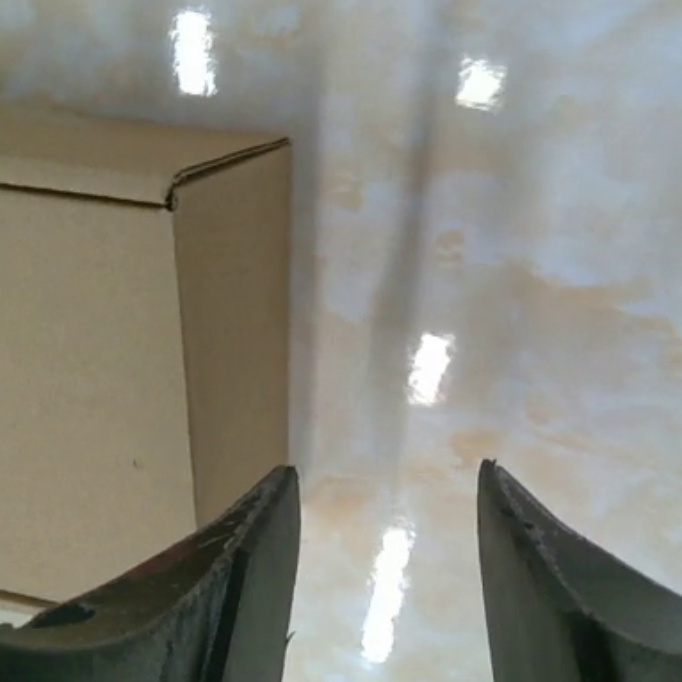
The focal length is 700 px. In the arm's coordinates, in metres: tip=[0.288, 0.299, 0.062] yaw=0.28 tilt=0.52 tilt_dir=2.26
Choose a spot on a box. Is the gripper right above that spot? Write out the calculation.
Box: pixel (64, 282)
Spot straight below the gripper: (431, 392)
Error right in the picture ≈ -0.056 m
Error up in the picture ≈ 0.044 m
Picture right, in the arm's axes = (cos(yaw), sin(yaw)) = (cos(0.28), sin(0.28)) = (0.961, 0.276)
Picture up, in the arm's axes = (-sin(yaw), cos(yaw)) = (-0.276, 0.961)
Move = error right × picture right + error up × picture up = -0.056 × (0.961, 0.276) + 0.044 × (-0.276, 0.961) = (-0.066, 0.027) m
Goal = tip + move = (0.288, 0.299) + (-0.066, 0.027) = (0.222, 0.326) m
Length of the move = √((-0.066)² + 0.027²) = 0.071 m
Lined up (within 0.02 m)? 0.071 ≥ 0.02, so no
